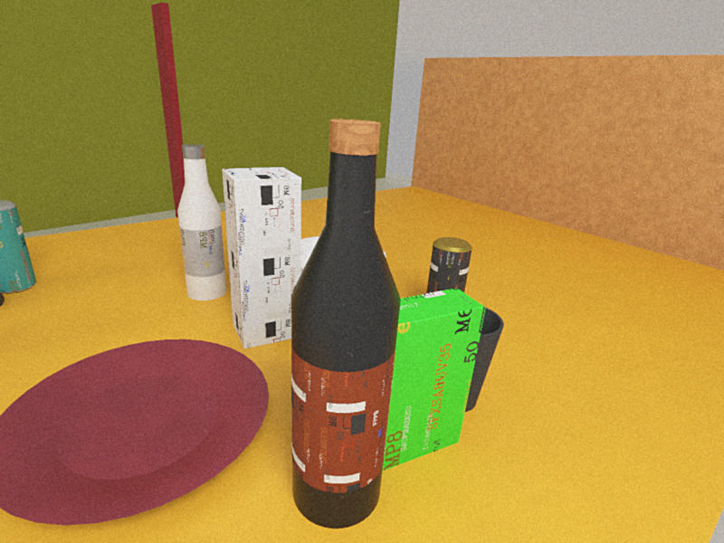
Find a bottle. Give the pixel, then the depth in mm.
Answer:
(201, 230), 620 mm

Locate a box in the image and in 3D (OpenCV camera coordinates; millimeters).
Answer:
[431,373], at (60, 88, 364)

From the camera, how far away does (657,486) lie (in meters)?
0.389

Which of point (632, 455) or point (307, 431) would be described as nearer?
point (307, 431)

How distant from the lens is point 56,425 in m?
0.405

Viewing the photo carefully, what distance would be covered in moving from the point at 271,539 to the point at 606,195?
1.101 metres

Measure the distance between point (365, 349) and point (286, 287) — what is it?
292mm

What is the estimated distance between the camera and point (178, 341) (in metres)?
0.523

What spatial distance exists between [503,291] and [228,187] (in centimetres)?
50.7

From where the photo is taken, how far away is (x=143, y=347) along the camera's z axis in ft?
1.673

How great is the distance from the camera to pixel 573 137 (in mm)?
1110

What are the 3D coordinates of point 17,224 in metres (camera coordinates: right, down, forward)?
(-0.511, -0.069, 0.628)

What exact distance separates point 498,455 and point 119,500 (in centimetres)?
33.2

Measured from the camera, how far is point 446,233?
1063 mm

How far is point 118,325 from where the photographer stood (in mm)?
584

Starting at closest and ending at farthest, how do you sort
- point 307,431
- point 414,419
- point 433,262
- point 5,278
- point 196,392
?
point 307,431
point 414,419
point 196,392
point 433,262
point 5,278

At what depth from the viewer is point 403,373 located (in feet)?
1.142

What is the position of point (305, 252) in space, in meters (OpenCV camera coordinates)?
(-0.103, -0.035, 0.770)

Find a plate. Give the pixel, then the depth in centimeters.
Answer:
[128,431], 40.6 centimeters

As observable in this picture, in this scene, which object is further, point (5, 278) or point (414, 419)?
point (5, 278)
